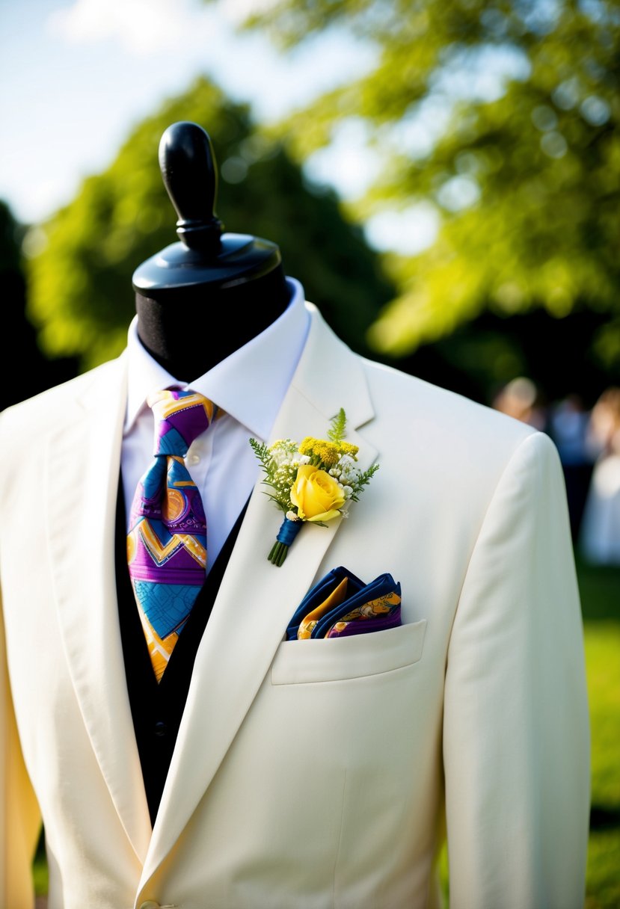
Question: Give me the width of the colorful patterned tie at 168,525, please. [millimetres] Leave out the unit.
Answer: 66

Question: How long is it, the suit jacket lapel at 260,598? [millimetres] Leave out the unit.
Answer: 496

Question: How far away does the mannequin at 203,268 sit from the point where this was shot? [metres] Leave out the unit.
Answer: 1.147

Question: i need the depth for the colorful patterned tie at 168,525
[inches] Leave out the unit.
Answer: 42.7

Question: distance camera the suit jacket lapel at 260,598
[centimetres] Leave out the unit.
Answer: 105.2

